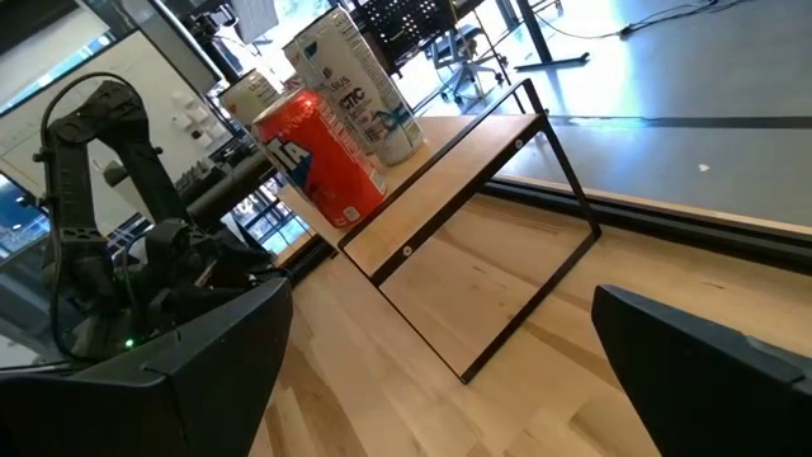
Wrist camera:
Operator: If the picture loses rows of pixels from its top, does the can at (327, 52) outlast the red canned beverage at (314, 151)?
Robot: no
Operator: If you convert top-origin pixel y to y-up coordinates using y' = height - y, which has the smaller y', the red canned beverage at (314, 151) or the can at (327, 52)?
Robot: the red canned beverage
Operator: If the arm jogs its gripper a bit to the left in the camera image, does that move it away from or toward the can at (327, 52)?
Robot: toward
